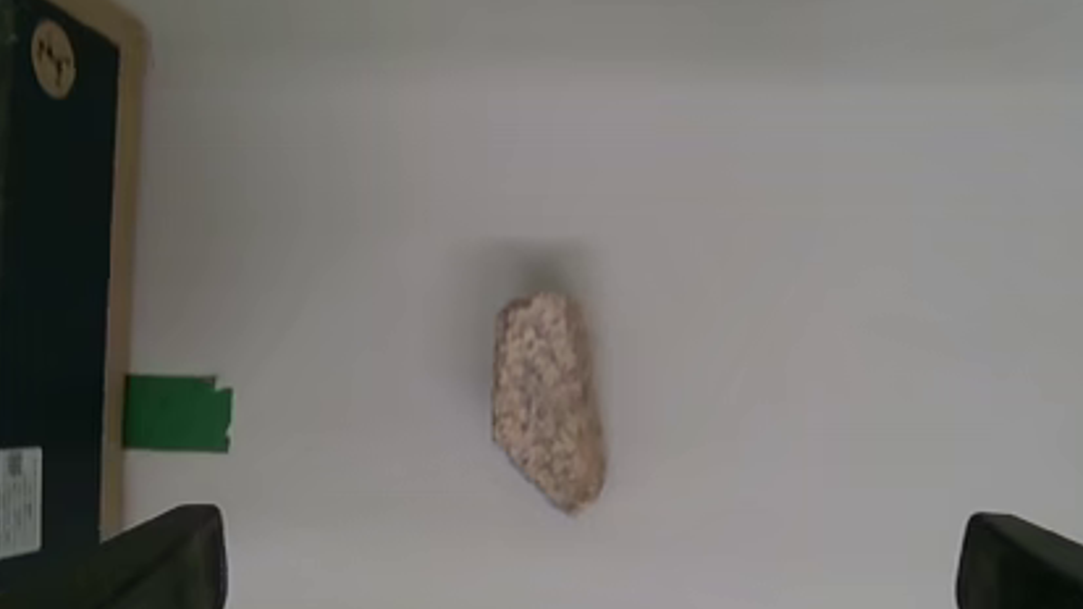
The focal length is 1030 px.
A ruler laid along the rock at (x=549, y=426) would read about 6 centimetres.
